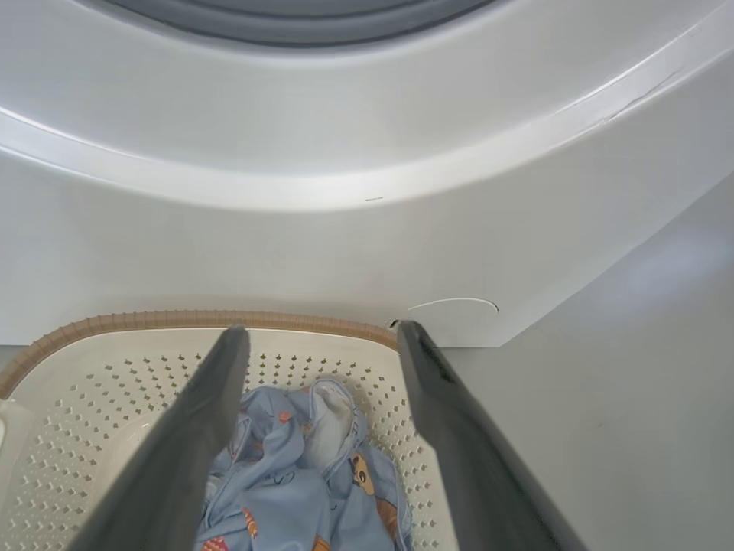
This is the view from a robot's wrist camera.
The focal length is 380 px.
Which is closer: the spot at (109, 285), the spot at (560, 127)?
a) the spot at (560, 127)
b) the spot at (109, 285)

a)

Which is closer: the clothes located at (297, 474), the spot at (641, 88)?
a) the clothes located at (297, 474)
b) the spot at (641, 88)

b)

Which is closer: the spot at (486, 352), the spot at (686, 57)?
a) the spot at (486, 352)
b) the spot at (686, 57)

b)

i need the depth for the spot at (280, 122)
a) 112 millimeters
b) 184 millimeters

b)

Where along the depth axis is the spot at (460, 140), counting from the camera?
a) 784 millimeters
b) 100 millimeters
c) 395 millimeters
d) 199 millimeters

d)

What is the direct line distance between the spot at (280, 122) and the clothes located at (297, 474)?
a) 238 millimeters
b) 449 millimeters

a)

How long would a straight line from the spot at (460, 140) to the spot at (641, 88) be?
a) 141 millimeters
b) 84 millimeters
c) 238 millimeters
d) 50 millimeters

b)

